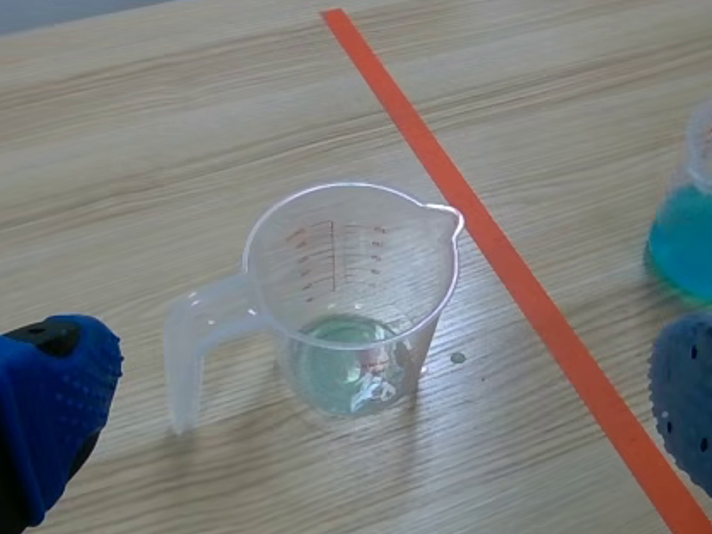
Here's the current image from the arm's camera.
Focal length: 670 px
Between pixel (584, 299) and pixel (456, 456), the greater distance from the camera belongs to pixel (584, 299).
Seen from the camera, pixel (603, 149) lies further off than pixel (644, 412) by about 13cm.
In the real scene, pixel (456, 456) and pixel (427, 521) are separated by 4cm, point to point.
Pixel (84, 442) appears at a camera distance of 10cm.
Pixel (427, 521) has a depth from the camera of 31cm.
